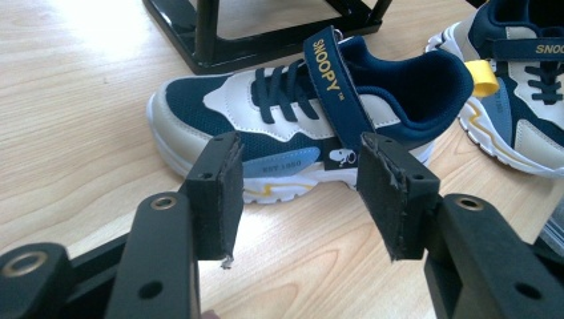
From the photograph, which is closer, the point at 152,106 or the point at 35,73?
the point at 152,106

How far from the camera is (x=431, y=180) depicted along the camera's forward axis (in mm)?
77

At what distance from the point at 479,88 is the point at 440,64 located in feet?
0.114

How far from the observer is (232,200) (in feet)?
0.298

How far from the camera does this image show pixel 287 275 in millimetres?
187

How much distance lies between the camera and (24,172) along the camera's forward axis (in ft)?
0.587

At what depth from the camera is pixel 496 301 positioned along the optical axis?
0.047 meters

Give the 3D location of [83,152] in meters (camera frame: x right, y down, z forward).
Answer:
(-0.135, -0.005, 0.195)

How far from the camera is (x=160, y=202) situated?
7.7 centimetres

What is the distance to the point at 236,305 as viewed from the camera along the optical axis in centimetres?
17.1

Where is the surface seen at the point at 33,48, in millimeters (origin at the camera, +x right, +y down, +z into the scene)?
(-198, -89, 229)

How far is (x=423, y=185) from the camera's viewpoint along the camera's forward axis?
0.076 meters

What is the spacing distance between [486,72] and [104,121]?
0.267m

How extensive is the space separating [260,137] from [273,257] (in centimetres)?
8.1

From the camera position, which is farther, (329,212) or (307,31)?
(307,31)

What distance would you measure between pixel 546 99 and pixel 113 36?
41.7 centimetres

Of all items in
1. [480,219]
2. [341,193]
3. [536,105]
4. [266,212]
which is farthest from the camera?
[536,105]

